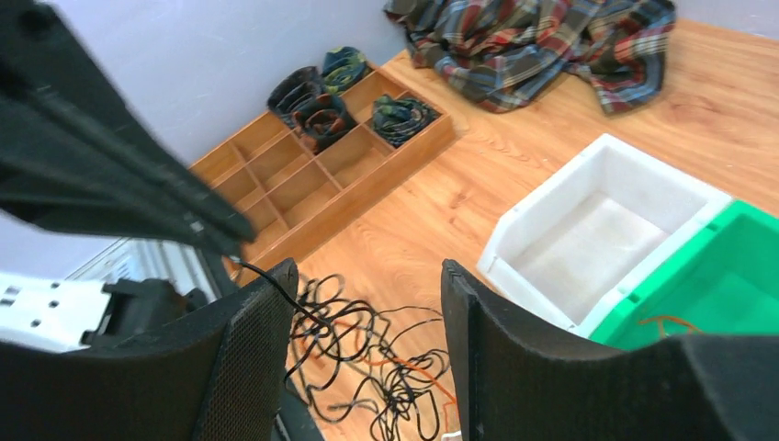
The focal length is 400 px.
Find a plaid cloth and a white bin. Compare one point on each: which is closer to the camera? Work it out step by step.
Plaid cloth: pixel (499, 45), depth: about 57.7 cm
White bin: pixel (599, 225), depth: about 41.9 cm
Depths: 41.9 < 57.7
Closer: white bin
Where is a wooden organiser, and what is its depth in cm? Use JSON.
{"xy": [301, 193], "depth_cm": 56.2}
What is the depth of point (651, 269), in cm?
30.6
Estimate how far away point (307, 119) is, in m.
0.580
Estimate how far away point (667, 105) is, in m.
0.479
